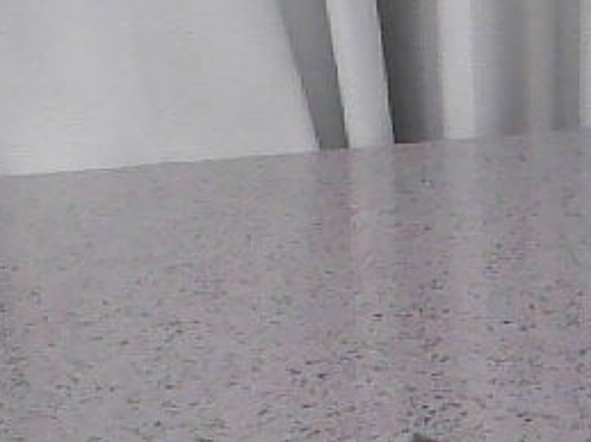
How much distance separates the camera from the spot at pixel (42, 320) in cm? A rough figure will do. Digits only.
45
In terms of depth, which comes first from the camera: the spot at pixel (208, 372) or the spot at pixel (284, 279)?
spot at pixel (208, 372)
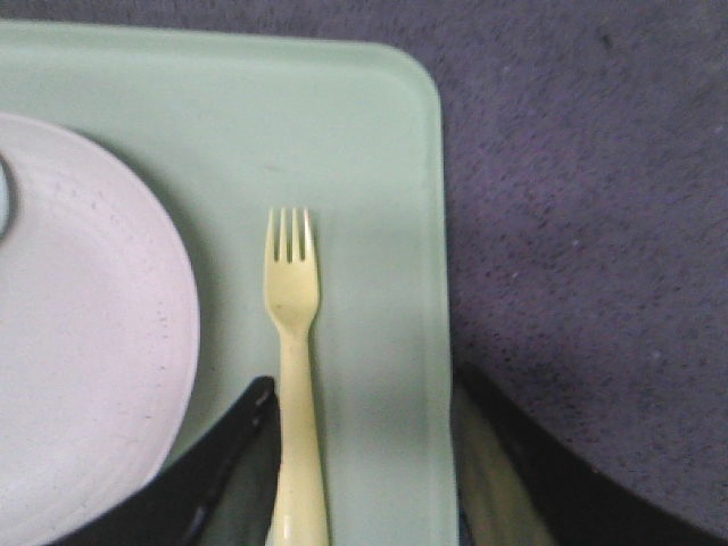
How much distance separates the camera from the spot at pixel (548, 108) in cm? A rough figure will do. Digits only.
31
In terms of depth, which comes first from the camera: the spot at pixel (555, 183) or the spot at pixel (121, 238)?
spot at pixel (121, 238)
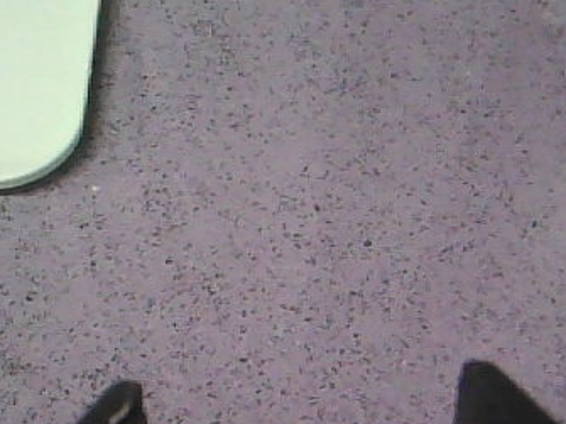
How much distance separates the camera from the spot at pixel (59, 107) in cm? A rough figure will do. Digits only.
37
